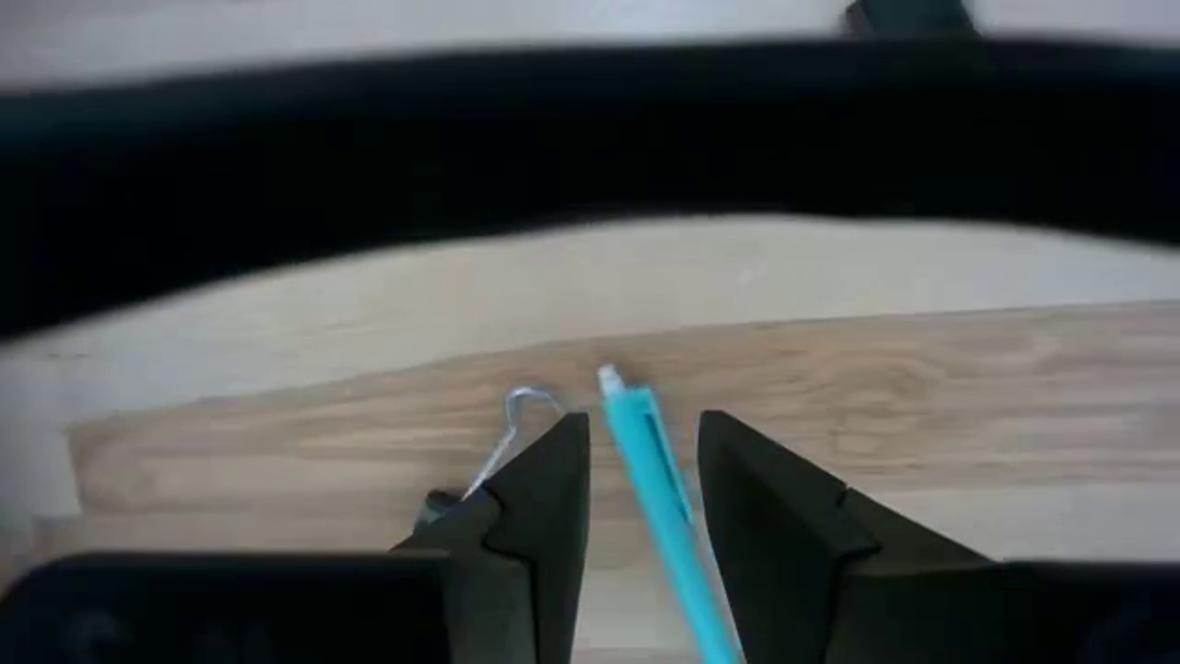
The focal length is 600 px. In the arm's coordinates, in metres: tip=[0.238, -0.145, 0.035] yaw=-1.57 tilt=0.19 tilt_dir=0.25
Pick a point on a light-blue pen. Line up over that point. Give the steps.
Light-blue pen: pixel (629, 403)
Spot straight below the gripper: (642, 379)
Gap right in the picture ≈ -0.004 m
Gap up in the picture ≈ -0.006 m
Picture right, in the arm's axes = (cos(yaw), sin(yaw)) = (cos(-1.57), sin(-1.57)) = (0.001, -1.000)
Picture up, in the arm's axes = (-sin(yaw), cos(yaw)) = (1.000, 0.001)
Move = gap right × picture right + gap up × picture up = -0.004 × (0.001, -1.000) + (-0.006) × (1.000, 0.001) = (-0.006, 0.004) m
New position = tip + move = (0.238, -0.145) + (-0.006, 0.004) = (0.232, -0.141) m
Distance to move = √((-0.006)² + 0.004²) = 0.007 m
Lined up before the move (within 0.02 m)? 0.007 < 0.02, so yes
